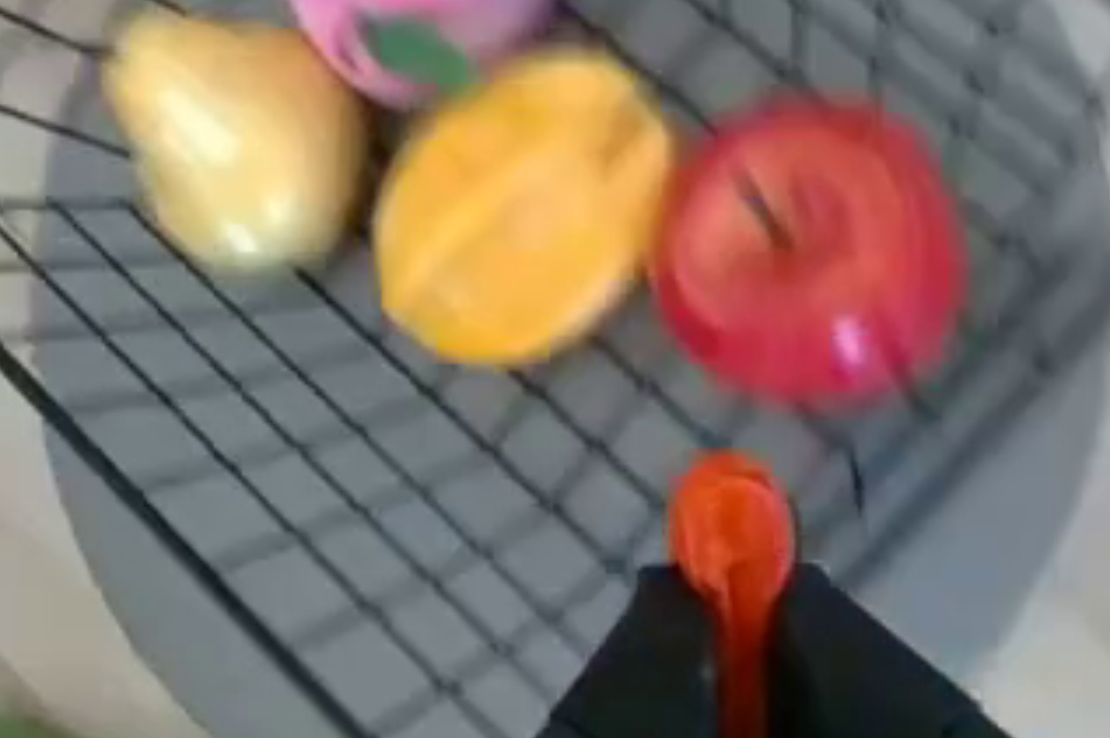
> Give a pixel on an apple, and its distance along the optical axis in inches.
(810, 246), 10.8 inches
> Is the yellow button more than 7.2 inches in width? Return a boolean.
Yellow button not found
